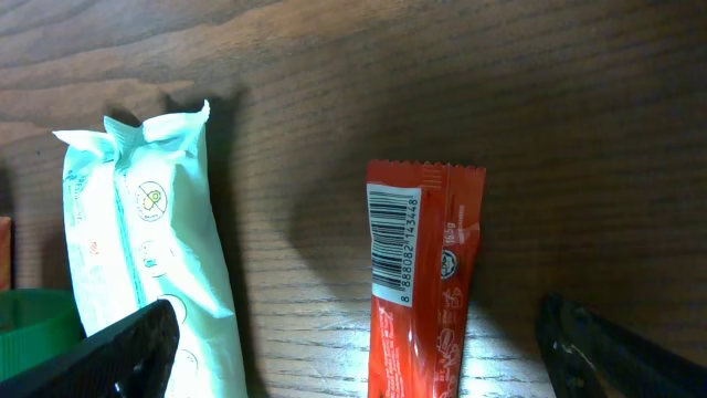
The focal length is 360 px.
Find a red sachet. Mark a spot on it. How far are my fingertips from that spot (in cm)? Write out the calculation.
Where the fingertips would meet: pixel (349, 329), depth ≈ 9.5 cm
Red sachet: pixel (423, 195), depth ≈ 9.9 cm
Ahead = object depth - fingertip depth = 9.9 - 9.5 = 0.4 cm
Right of the fingertips ≈ 2.1 cm
Down from the fingertips ≈ -3.5 cm
Distance = sqrt(ahead^2 + right^2 + down^2) = sqrt(0.4^2 + 2.1^2 + (-3.5)^2) = 4.1 cm
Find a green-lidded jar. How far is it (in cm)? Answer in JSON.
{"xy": [40, 324], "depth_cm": 14.6}
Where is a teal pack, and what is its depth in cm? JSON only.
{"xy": [144, 243], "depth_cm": 11.7}
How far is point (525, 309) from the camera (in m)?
0.099
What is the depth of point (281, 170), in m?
0.129
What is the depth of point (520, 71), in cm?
9.6
